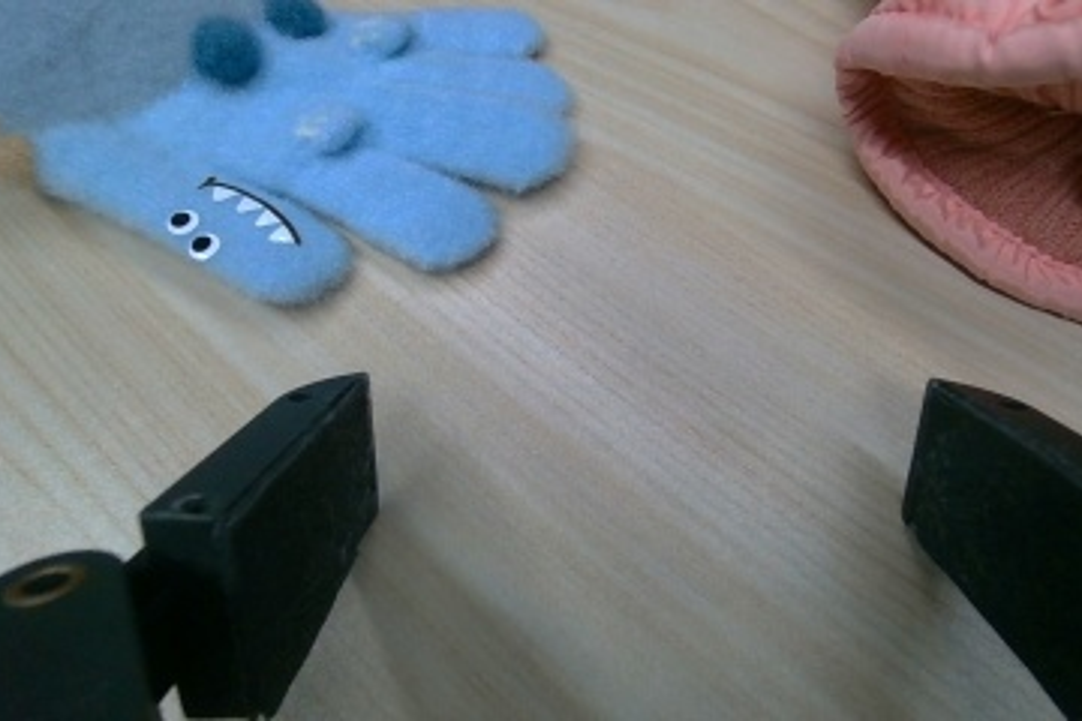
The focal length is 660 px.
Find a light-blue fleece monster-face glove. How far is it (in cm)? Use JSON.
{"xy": [344, 118], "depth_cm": 12.9}
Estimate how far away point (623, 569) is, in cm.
9.8
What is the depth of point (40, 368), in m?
0.114
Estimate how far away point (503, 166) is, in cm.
13.0
